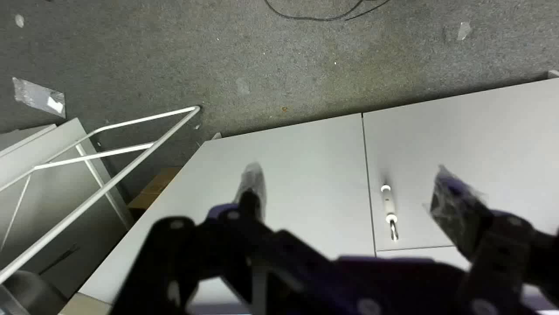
The scene depth at point x=24, y=218 is 39.2 inches.
Of point x=271, y=122 and point x=413, y=204, the more distant from the viewpoint is point x=271, y=122.
The distance between the lens and point x=87, y=19 is 42.2 inches.
The z-distance from the camera to point x=130, y=127 is 49.5 inches.
Point x=204, y=163 and point x=271, y=122 are 11.3 inches apart.
Comparing how far point x=204, y=163 and point x=167, y=119 are from the camera, the farther is point x=167, y=119.
